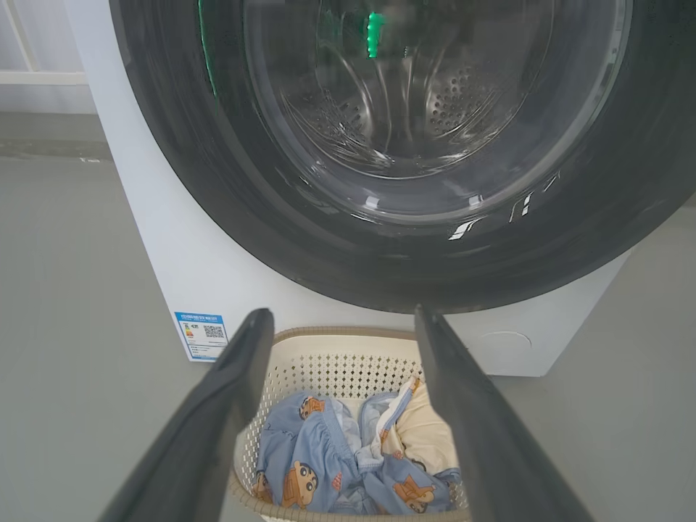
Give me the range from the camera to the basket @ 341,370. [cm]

53.7 cm

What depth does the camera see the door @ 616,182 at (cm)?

32.7 cm

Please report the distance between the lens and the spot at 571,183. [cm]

34.0 cm

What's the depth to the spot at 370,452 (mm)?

464 mm

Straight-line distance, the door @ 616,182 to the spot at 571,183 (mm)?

38 mm

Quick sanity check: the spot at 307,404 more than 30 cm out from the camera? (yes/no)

yes

